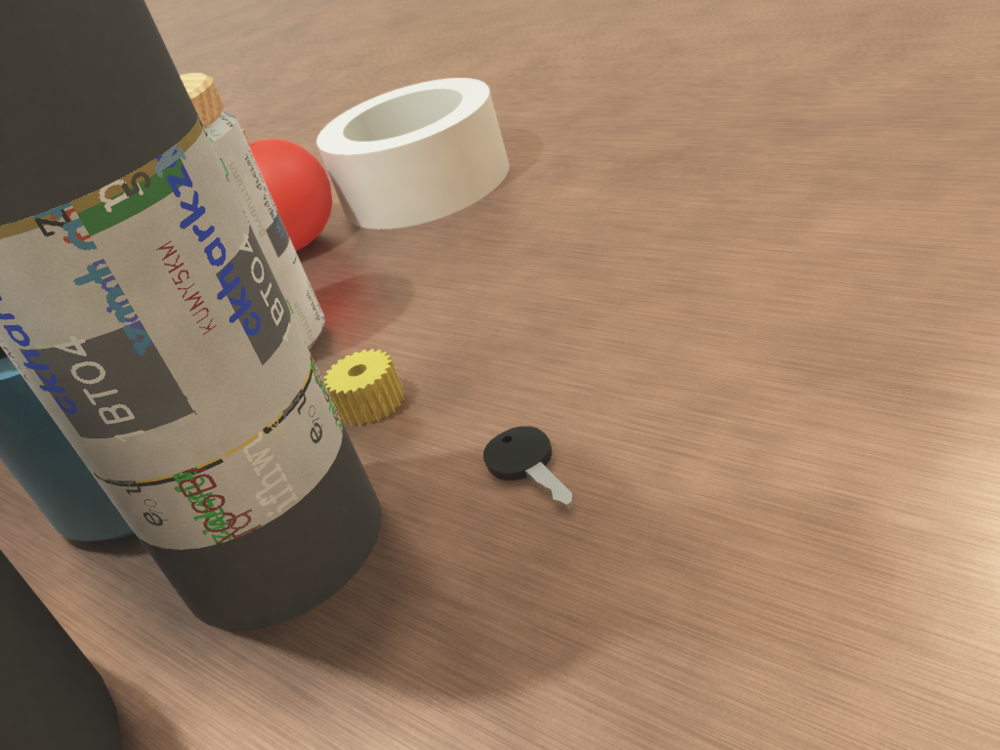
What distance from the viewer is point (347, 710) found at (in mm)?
254

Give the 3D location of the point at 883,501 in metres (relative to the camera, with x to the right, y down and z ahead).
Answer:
(0.116, 0.038, 0.264)

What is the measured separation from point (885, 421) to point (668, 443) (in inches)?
2.81

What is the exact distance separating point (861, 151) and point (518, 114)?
255mm

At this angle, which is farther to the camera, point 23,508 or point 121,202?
point 23,508

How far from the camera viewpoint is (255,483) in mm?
259

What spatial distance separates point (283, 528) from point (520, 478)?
0.086 meters

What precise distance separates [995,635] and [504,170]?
1.269 feet

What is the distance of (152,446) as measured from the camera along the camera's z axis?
0.796 feet

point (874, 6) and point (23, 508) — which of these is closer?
point (23, 508)

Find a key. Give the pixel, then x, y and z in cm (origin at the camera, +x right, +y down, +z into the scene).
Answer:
[525, 461], at (0.9, 3.1, 31.5)

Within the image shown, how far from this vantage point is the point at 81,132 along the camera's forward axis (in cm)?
20.1

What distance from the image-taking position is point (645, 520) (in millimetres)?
283

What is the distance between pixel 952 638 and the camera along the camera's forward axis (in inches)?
8.81

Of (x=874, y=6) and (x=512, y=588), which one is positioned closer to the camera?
(x=512, y=588)

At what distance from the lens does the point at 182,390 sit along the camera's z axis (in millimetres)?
236

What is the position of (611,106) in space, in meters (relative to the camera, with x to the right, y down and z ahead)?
(0.075, -0.179, 0.584)

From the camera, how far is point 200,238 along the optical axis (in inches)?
9.02
